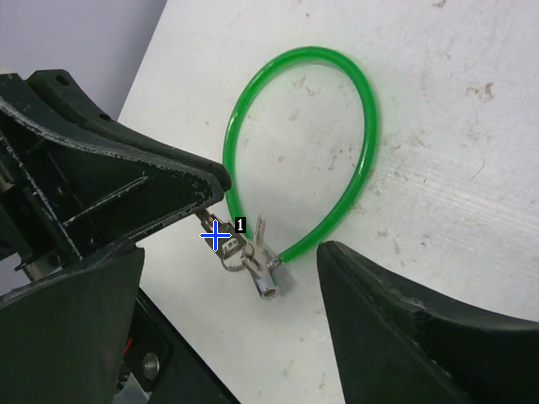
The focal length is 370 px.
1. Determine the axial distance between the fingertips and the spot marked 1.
The spot marked 1: 22 mm.
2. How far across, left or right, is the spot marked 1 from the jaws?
Probably 7 mm to the left.
